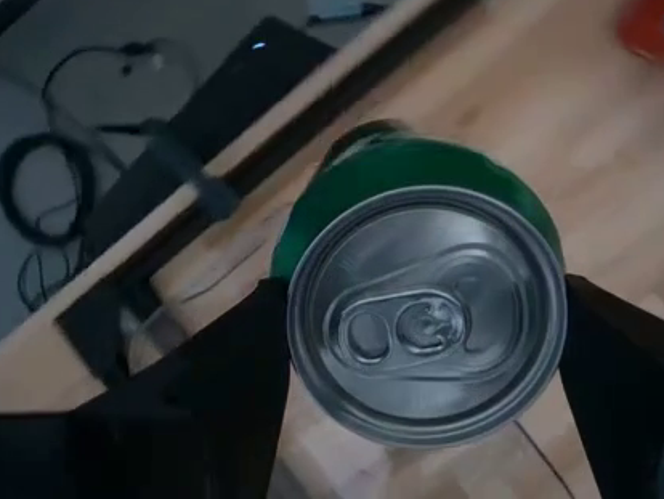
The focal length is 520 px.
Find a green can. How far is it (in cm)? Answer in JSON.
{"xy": [419, 260], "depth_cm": 9.6}
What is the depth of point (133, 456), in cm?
4.4
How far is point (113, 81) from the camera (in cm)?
134.6
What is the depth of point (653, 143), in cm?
38.7
